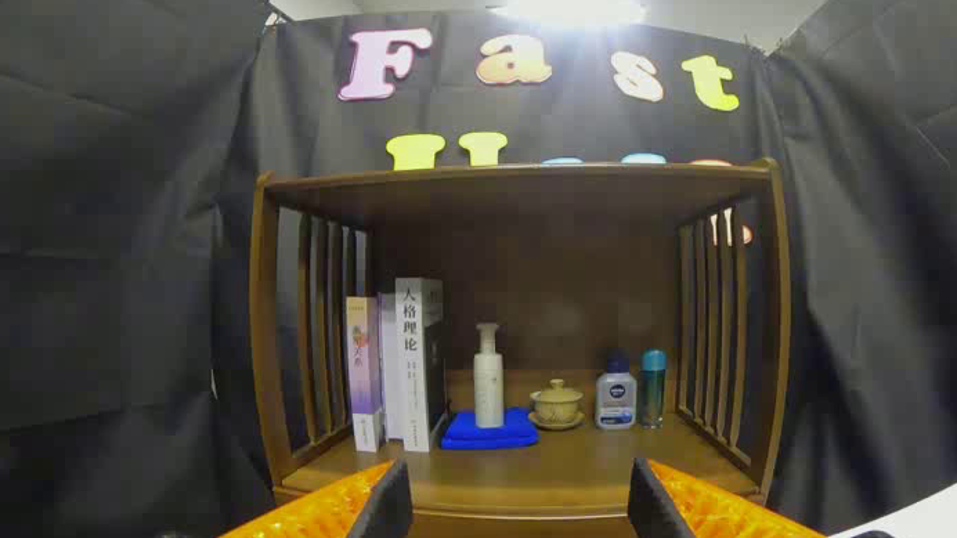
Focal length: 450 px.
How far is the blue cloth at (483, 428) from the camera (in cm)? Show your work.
True size ≈ 12.6 cm
Edge pixels: (446, 432), (533, 425)
Size in pixels = √((533 - 446)² + (432 - 425)²) = 87 px
Depth = focal length · true size / size in pixels = 450 · 12.6 / 87 = 65.2 cm
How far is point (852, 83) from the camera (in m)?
1.000
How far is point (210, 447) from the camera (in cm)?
79.7
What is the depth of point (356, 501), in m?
0.113
